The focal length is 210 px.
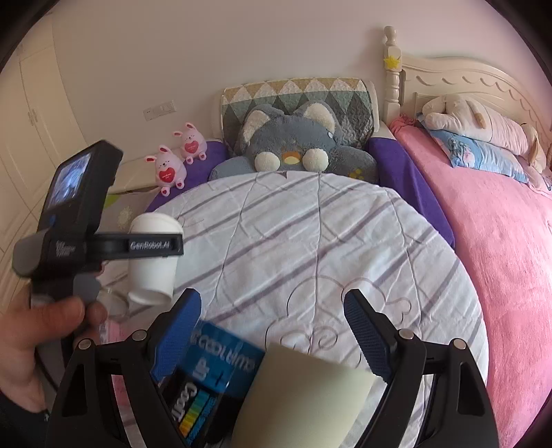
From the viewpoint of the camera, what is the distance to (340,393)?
0.287 feet

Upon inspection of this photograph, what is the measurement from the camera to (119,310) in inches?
7.17

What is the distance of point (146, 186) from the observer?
0.984 meters

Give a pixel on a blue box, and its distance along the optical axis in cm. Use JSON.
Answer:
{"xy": [221, 365], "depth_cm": 11.7}

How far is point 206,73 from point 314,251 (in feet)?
3.705

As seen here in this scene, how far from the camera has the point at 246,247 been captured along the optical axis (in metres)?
0.256

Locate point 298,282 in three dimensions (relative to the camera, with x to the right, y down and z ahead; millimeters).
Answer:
(27, 48, 213)

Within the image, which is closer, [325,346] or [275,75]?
[325,346]

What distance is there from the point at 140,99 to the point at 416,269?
1546 millimetres

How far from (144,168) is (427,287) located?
57.90 inches

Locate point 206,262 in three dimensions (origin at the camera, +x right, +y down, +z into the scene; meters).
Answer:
(-0.079, 0.032, 0.250)

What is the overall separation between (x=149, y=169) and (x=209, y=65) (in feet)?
2.326

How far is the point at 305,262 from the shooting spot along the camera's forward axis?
0.751 feet

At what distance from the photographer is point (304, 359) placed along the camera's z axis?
10.1 cm

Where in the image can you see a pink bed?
[500,241]

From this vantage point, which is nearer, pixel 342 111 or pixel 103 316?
pixel 103 316

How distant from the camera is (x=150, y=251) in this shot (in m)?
0.149

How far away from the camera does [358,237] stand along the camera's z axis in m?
0.237

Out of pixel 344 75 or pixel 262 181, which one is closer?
pixel 262 181
